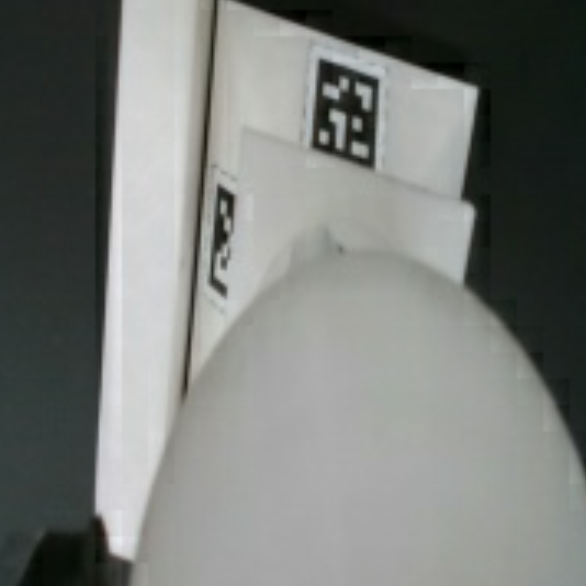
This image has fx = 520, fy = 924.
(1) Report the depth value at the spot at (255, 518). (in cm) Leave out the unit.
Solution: 6.0
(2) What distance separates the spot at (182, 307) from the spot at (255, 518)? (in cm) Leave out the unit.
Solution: 11.0
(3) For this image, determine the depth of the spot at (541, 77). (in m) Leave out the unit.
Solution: 0.177
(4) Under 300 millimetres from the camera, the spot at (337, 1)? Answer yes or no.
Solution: yes
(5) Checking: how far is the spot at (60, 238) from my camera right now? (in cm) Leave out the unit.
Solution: 18.8
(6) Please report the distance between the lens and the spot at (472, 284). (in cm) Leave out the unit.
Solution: 18.9
